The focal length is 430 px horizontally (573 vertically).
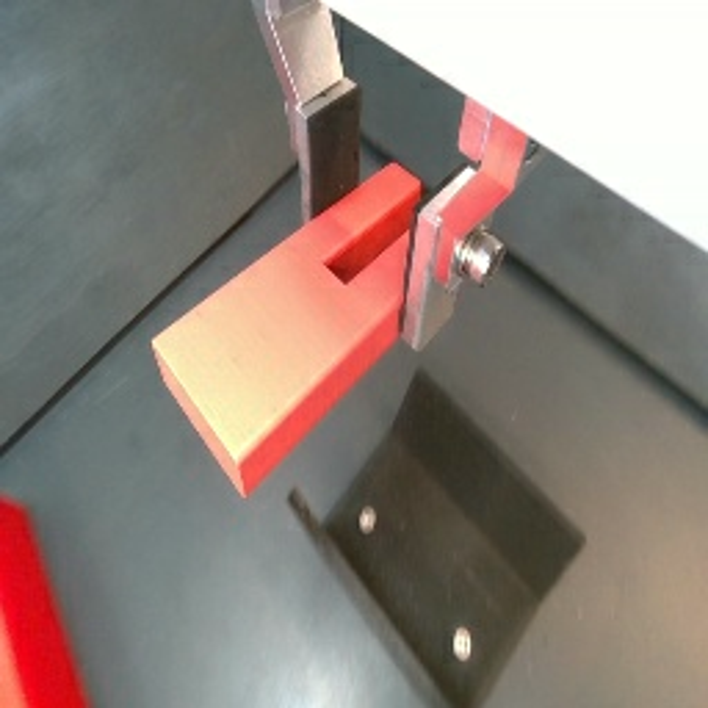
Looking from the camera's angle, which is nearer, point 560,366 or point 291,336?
point 291,336

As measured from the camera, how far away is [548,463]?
0.287 meters

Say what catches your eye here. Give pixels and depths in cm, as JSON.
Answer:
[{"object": "dark fixture", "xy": [457, 554], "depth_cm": 26.5}]

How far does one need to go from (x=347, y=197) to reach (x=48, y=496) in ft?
0.983

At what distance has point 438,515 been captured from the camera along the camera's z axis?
0.904 ft

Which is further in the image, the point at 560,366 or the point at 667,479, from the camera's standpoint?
the point at 560,366

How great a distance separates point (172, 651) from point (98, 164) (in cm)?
27.6

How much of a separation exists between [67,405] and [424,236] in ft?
1.126

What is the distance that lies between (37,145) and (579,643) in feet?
1.459

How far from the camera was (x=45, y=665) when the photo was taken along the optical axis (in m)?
0.250

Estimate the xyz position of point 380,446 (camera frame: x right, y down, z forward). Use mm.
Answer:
(24, 46, 297)

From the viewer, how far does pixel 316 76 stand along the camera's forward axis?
0.430ft

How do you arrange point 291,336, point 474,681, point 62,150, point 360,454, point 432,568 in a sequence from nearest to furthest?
point 291,336 → point 474,681 → point 432,568 → point 360,454 → point 62,150

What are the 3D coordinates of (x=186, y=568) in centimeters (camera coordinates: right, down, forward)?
(-10.6, 10.6, 28.7)

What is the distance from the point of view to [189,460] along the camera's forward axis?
0.317 metres

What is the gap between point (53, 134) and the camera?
12.78 inches

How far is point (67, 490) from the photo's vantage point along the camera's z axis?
0.318 metres

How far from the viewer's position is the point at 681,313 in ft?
0.929
